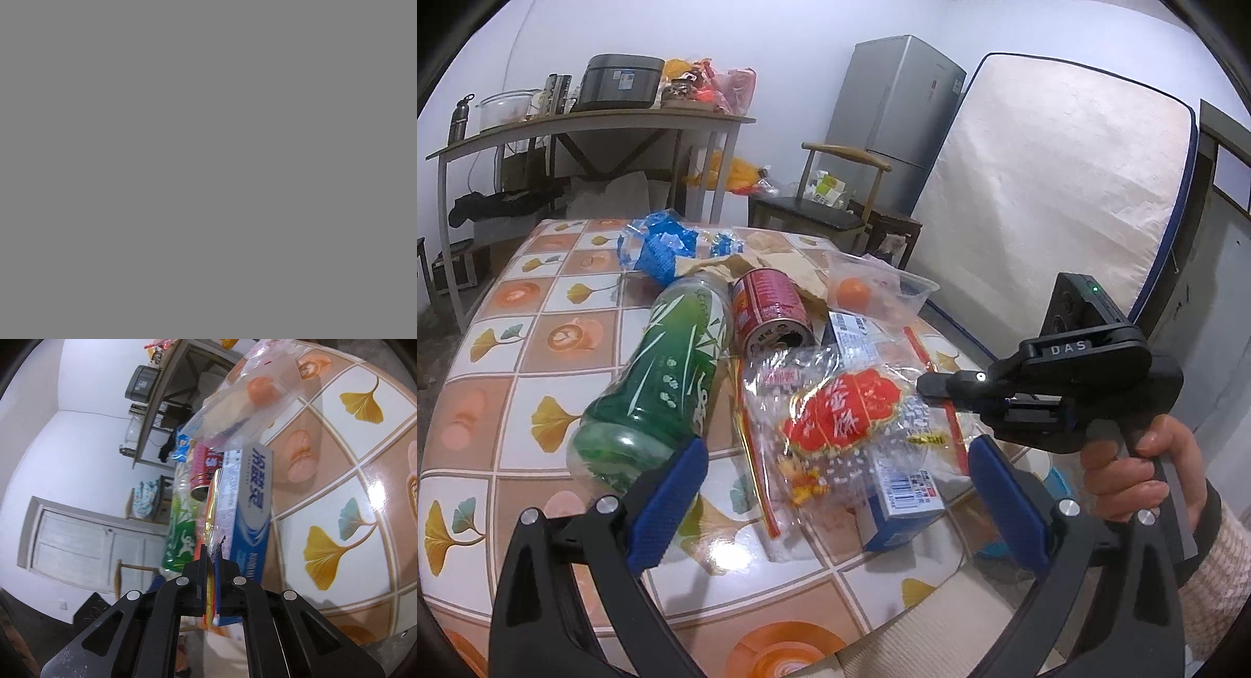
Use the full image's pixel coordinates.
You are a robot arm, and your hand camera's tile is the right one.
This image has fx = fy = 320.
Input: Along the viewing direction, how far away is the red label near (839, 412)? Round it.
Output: 18 centimeters
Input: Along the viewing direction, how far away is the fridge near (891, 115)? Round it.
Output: 154 centimeters
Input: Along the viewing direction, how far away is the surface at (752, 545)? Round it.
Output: 15 centimeters
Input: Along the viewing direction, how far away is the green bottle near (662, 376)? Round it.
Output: 15 centimeters
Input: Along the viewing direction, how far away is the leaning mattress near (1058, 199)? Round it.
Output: 111 centimeters
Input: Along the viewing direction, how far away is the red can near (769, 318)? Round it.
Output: 24 centimeters
